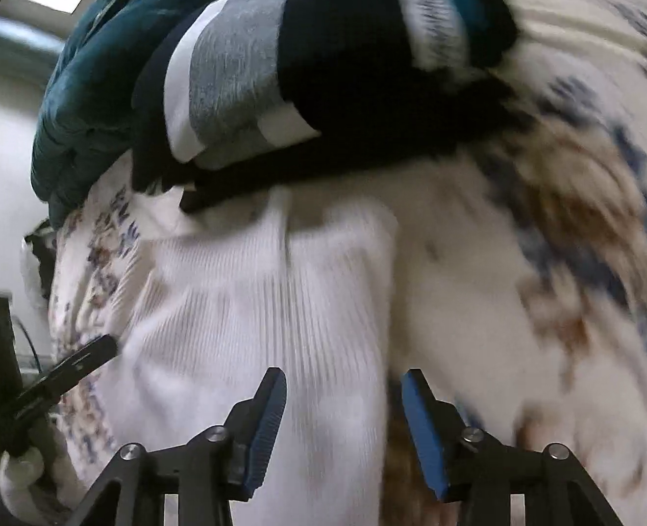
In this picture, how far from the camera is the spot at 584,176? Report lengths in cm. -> 14.8 cm.
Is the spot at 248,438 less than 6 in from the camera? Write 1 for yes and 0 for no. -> 1
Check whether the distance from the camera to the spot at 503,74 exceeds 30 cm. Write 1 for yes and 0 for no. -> 0
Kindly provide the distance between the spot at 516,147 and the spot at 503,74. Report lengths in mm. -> I get 80 mm.
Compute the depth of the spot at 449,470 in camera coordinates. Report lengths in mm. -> The camera is 59 mm from the spot at 449,470.
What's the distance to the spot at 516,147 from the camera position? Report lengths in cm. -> Roughly 17.7 cm.
